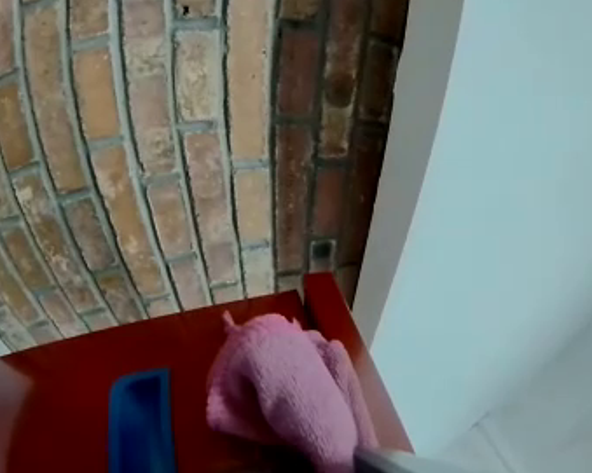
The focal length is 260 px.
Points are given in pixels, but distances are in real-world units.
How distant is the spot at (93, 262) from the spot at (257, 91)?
32.2 centimeters

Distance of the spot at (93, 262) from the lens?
35.4 centimeters

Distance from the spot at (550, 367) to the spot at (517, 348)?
113.7 centimeters

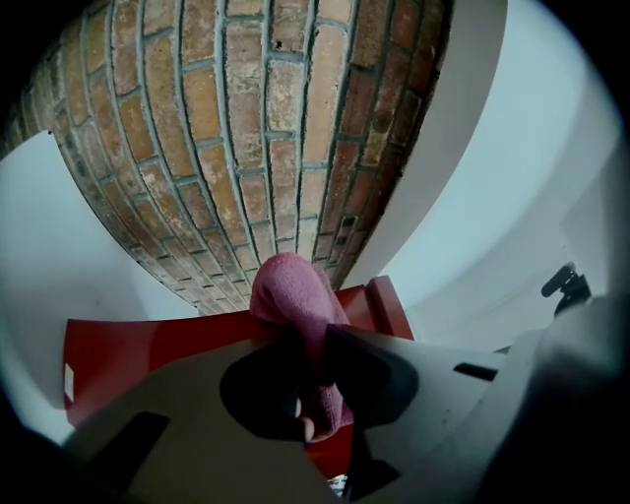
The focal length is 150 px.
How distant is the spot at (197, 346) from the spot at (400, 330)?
19.1 centimeters

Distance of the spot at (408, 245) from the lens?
29.3 centimeters

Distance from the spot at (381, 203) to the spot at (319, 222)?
17.4 centimeters

